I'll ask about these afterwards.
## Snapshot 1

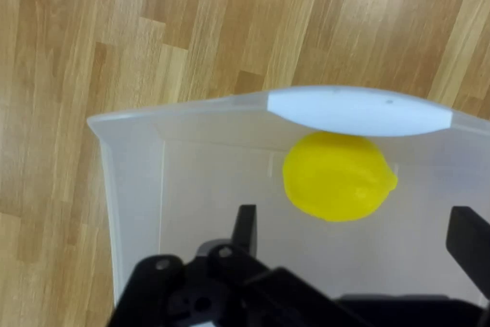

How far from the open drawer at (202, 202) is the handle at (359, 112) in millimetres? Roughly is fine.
approx. 132 mm

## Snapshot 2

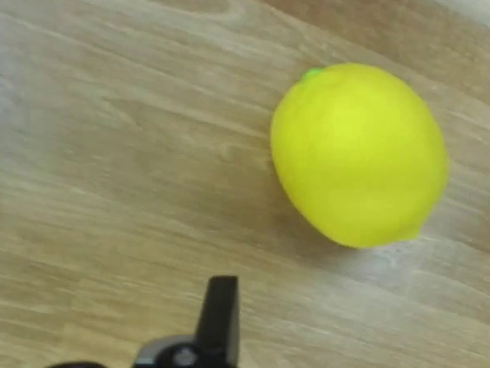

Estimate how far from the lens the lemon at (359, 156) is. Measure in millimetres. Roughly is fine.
approx. 169 mm

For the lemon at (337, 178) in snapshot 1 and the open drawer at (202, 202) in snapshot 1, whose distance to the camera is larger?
the open drawer

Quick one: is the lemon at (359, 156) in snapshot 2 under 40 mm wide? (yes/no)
no

